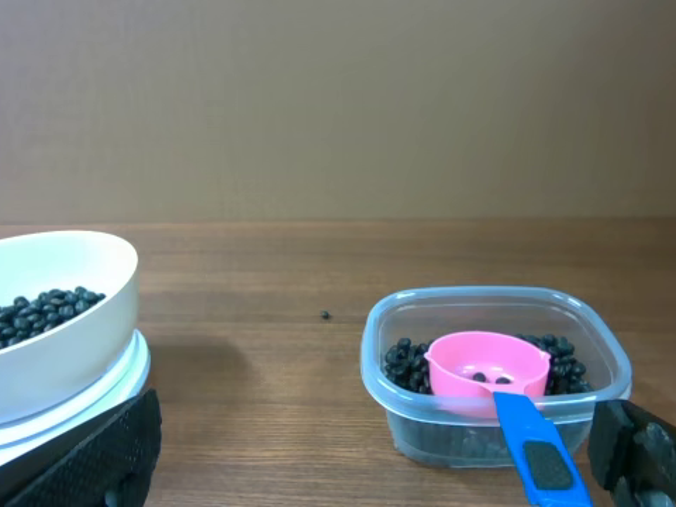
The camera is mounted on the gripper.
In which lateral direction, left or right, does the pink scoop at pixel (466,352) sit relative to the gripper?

right

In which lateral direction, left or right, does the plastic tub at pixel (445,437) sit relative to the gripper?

right

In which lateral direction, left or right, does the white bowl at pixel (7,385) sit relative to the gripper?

left

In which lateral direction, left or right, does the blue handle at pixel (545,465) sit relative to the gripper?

right

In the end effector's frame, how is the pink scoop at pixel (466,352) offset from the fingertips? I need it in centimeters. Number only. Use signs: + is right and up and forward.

[5.7, -12.4, 18.9]

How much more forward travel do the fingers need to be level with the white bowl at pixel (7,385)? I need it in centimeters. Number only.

12.2

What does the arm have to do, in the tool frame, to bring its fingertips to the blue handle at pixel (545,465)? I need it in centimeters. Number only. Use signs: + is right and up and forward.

[6.7, -8.7, 6.3]

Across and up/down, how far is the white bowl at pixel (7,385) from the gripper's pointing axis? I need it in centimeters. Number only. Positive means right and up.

[-20.6, -9.8]

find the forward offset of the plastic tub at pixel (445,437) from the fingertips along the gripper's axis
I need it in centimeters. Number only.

12.3

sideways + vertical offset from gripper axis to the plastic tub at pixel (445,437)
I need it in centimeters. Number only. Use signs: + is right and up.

[3.5, -13.4]

